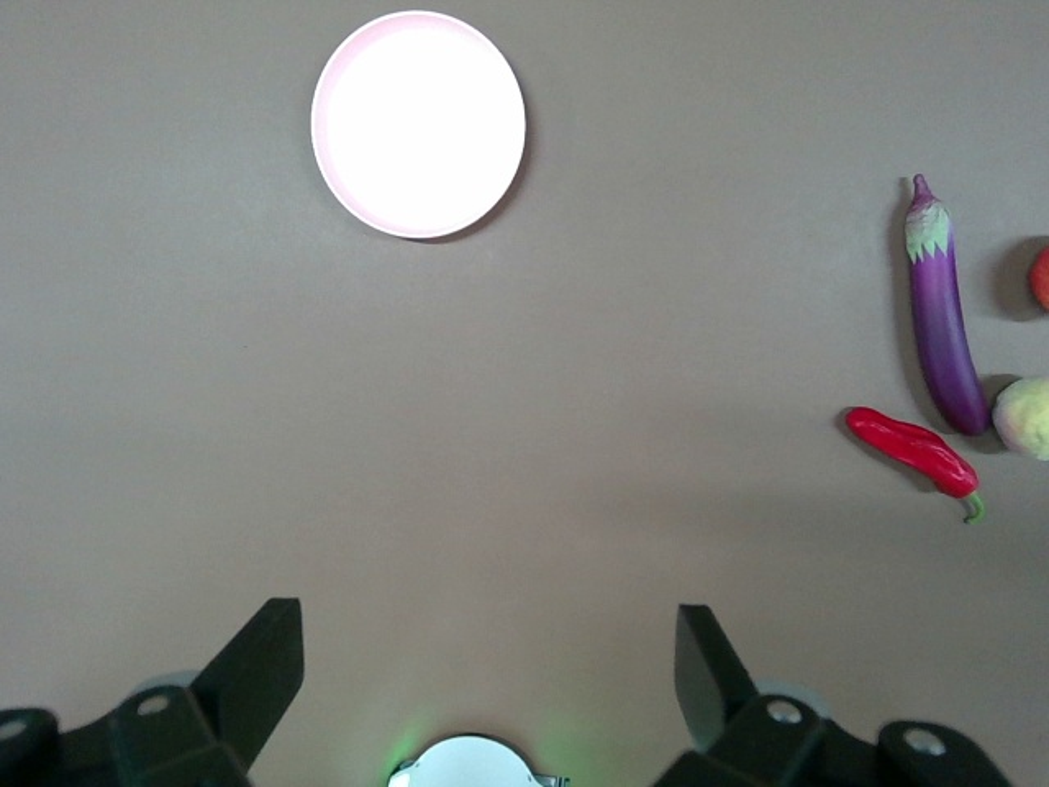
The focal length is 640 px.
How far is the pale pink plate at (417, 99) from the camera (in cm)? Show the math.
Real size ≈ 20.1 cm
Edges: (312, 124), (525, 124)
Size in the image = 525 - 312 = 213 px
Depth = focal length · real size / size in the image = 640 · 20.1 / 213 = 60.4 cm
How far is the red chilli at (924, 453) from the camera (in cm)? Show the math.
Real size ≈ 3.7 cm
Edges: (913, 468), (937, 437)
Size in the image = √((937 - 913)² + (468 - 437)²) = 39 px
Depth = focal length · real size / size in the image = 640 · 3.7 / 39 = 60.7 cm
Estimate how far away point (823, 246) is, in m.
0.606
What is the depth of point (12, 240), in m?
0.643
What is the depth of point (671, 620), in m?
0.673
